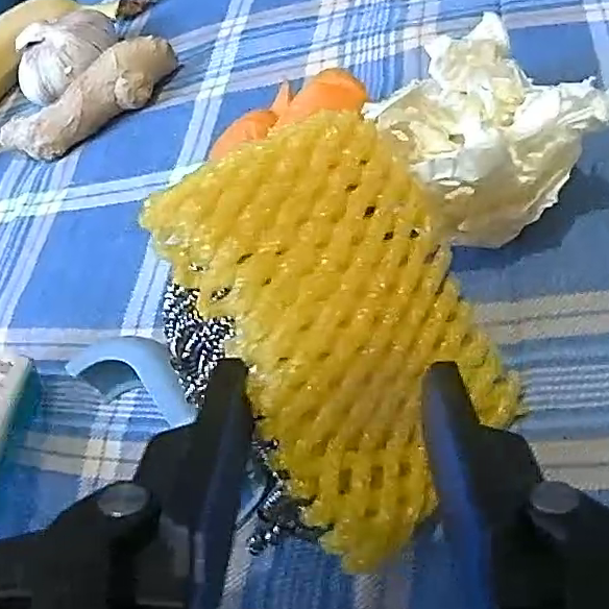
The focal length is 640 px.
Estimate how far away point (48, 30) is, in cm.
27.7
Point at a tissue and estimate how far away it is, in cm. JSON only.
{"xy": [494, 142], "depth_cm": 13.6}
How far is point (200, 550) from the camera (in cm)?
7.1
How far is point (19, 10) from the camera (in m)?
0.325
